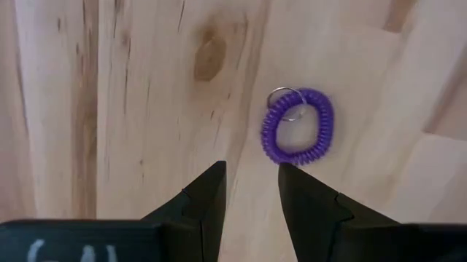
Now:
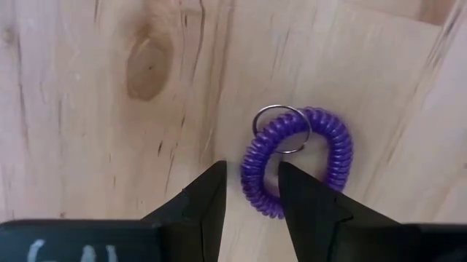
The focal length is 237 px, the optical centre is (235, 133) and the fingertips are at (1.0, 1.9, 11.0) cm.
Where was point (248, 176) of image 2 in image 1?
[265, 138]
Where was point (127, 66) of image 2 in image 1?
[195, 59]
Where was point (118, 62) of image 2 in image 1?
[189, 57]
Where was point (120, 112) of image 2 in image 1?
[188, 91]
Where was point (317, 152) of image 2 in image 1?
[311, 121]
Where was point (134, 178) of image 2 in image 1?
[193, 136]
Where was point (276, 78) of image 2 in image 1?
[290, 67]
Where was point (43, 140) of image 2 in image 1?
[136, 112]
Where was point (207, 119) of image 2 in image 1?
[245, 94]
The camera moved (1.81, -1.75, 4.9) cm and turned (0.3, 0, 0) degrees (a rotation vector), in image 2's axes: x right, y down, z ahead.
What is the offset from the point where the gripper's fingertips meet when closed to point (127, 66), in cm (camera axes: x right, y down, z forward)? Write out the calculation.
In image 1: (195, 59)
Lens distortion: small
Corrected for the turn = (195, 59) rotated by (-0.3, 0, 0) degrees = (195, 60)
Disparity in x = 195 - 127 = 68 px
Pixels from centre = 195 - 235 = -40 px
Depth = (focal length * move right - pixels from centre * move ahead) / disparity = (237 * 1.81 - (-40) * 4.9) / 68 = (428.97 - (-196)) / 68 = 624.97 / 68 = 9.2 cm
Right of the camera = (x - centre x) * depth / focal length = (127 - 235) * 9.2 / 237 = -4.2 cm
Down from the camera = (y - centre y) * depth / focal length = (66 - 133) * 9.2 / 237 = -2.6 cm
From the fingertips = (right, down, depth) - fingertips = (-4.2, -2.6, 9.2) - (1.0, 1.9, 11.0) = (-5.2, -4.5, -1.8) cm
Would the fingertips close on that exact spot? no
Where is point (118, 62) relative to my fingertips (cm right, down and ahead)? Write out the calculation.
In image 1: (189, 57)
Lens distortion: small
Corrected for the turn = (189, 57) rotated by (-0.3, 0, 0) degrees = (189, 58)
Disparity in x = 189 - 118 = 71 px
Pixels from centre = 189 - 235 = -46 px
Depth = (focal length * move right - pixels from centre * move ahead) / disparity = (237 * 1.81 - (-46) * 4.9) / 71 = (428.97 - (-225.4)) / 71 = 654.37 / 71 = 9.2 cm
Right of the camera = (x - centre x) * depth / focal length = (118 - 235) * 9.2 / 237 = -4.5 cm
Down from the camera = (y - centre y) * depth / focal length = (62 - 133) * 9.2 / 237 = -2.8 cm
From the fingertips = (right, down, depth) - fingertips = (-4.5, -2.8, 9.2) - (1.0, 1.9, 11.0) = (-5.5, -4.7, -1.8) cm
Would the fingertips close on that exact spot? no
